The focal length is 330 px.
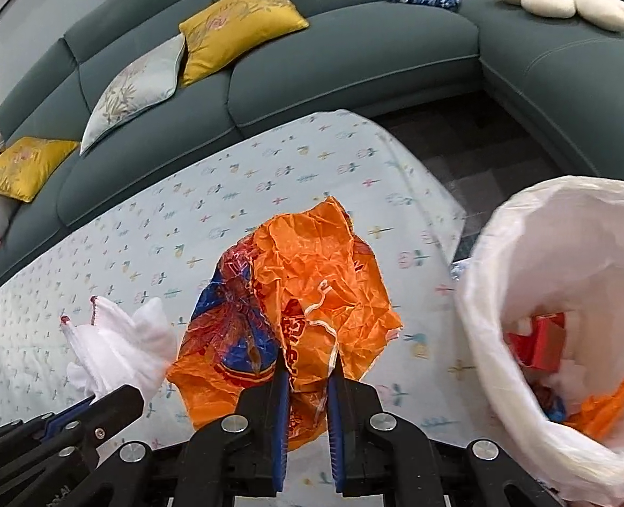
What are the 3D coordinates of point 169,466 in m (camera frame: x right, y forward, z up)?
(-0.034, 0.062, -0.050)

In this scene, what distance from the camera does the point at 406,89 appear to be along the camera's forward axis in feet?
2.539

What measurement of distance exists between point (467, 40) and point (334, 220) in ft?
2.793

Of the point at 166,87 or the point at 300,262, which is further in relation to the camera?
the point at 166,87

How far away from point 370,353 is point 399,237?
6.77 inches

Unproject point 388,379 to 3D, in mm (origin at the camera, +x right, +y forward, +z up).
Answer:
(51, 206, -83)

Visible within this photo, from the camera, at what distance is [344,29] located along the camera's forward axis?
74.4 centimetres

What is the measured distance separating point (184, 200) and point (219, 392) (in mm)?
338

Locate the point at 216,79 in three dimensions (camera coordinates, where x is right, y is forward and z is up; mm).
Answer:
(-277, 855, 516)

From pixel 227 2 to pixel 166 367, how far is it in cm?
119.9

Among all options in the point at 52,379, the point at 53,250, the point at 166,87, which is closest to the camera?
the point at 52,379

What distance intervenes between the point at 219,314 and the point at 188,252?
232mm

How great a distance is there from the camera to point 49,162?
1.054 m

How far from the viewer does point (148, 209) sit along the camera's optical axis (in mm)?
447

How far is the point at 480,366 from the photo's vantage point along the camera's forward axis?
0.161 metres

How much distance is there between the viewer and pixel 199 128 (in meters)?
0.795

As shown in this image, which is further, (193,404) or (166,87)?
(166,87)

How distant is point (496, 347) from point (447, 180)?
32.02 inches

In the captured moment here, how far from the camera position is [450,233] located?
1.598 ft

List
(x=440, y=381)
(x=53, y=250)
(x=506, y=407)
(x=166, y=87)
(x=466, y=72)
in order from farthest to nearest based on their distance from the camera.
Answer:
1. (x=166, y=87)
2. (x=466, y=72)
3. (x=53, y=250)
4. (x=440, y=381)
5. (x=506, y=407)

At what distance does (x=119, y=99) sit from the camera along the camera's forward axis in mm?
860

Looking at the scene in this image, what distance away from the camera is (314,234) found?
132mm

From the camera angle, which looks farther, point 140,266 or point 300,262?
point 140,266
